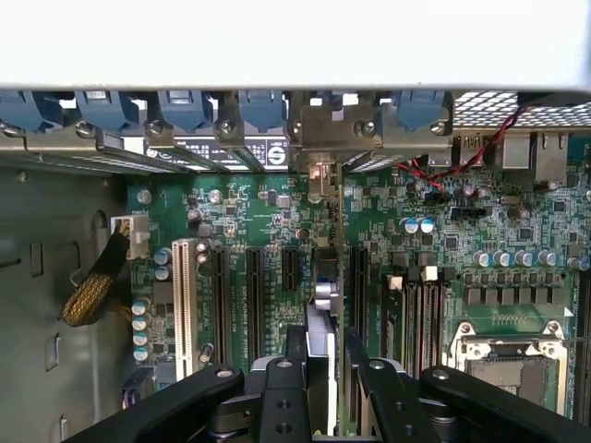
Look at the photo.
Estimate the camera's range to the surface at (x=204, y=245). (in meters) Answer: ~0.206 m
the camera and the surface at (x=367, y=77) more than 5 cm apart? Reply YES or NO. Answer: YES
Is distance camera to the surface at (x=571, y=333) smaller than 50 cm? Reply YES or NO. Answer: YES
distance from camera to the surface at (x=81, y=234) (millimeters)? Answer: ~181 mm
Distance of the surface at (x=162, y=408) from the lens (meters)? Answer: ~0.083 m
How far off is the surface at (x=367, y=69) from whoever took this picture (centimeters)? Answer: ~6.2 cm
